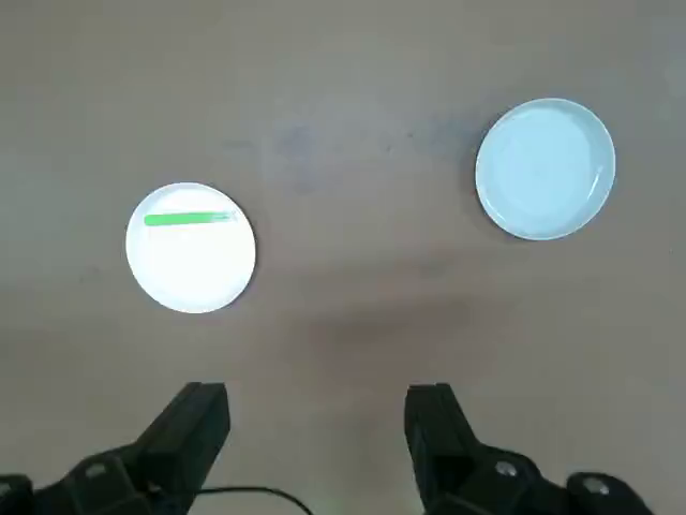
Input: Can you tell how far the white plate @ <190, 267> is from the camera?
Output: Roughly 0.594 metres from the viewpoint.
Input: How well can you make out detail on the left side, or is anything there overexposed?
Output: The round surface there is overexposed.
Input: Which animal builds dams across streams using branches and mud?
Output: The beaver
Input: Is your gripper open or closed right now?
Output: It's open, with a wide gap between the two black fingers.
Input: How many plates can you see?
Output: I can see two plates.
